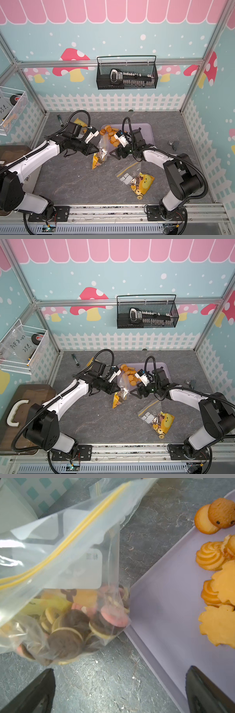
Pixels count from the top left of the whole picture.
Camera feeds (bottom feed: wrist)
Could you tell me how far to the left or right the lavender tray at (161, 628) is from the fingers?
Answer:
For the lavender tray at (161, 628): 5.6 centimetres right.
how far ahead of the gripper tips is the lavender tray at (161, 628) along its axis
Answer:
Roughly 9.4 centimetres ahead of the tips.
